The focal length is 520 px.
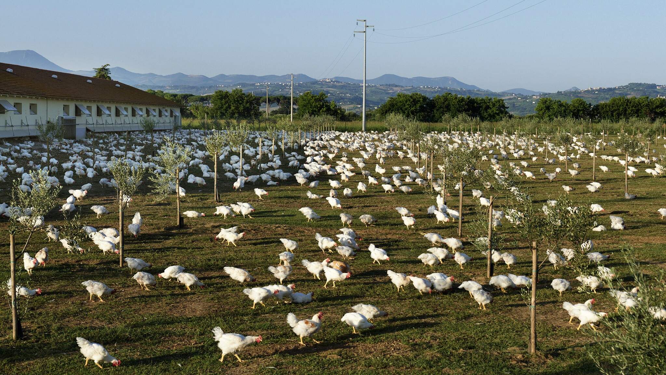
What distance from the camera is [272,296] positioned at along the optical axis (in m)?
12.5

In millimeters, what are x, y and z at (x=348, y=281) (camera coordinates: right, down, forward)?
(414, 2576, 14211)

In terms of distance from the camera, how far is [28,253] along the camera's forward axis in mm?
15906

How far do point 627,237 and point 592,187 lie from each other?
11.4 metres

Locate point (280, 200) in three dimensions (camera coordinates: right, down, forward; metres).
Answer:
(-2.75, 0.67, 27.00)

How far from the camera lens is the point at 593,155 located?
38.5 m

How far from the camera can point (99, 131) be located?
208 feet

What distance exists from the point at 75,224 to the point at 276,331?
10674 mm

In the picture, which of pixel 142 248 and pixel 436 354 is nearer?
pixel 436 354

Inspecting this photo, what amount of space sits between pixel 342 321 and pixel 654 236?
14491mm

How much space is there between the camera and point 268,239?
61.6ft

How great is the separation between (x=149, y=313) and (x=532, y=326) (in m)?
8.07

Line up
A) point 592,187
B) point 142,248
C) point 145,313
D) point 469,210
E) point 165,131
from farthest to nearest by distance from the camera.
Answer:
point 165,131
point 592,187
point 469,210
point 142,248
point 145,313

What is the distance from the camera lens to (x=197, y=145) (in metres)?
56.9

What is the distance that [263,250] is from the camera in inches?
678

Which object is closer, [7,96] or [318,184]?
[318,184]

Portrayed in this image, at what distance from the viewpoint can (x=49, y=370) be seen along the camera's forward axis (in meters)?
8.94

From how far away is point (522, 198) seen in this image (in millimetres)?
10359

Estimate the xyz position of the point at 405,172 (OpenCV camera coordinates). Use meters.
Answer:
(5.39, -1.13, 38.88)

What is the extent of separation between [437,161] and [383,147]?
8525mm

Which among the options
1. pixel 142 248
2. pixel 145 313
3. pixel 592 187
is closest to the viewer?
pixel 145 313

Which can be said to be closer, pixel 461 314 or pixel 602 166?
pixel 461 314

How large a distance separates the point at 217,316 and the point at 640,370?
8.33 metres
